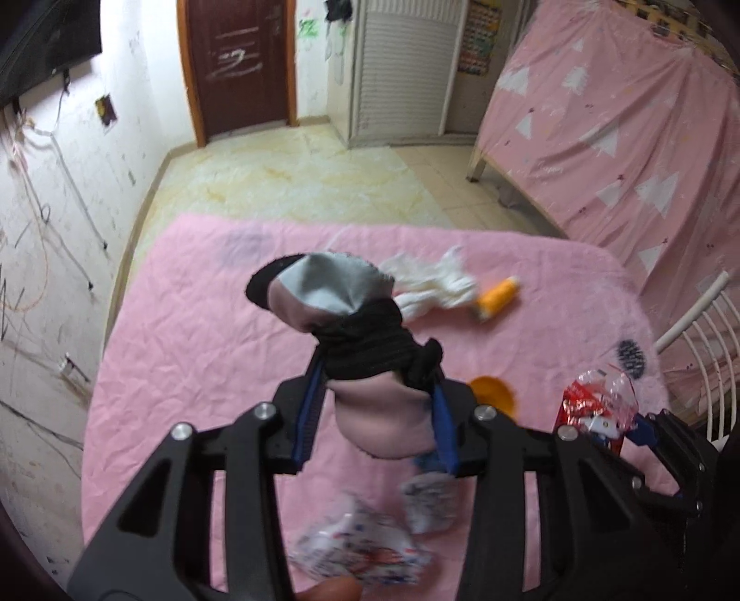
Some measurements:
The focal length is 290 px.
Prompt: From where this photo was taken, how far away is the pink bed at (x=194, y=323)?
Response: I'd say 19 cm.

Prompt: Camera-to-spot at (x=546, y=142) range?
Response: Close to 111 cm.

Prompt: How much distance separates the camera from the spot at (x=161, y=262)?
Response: I'd say 22 cm.

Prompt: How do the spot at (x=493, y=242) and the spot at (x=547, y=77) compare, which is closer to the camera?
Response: The spot at (x=493, y=242), it seems.

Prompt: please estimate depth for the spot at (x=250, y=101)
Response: Somewhere near 178 cm.

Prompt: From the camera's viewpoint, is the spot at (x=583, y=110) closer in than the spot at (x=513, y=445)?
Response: No.

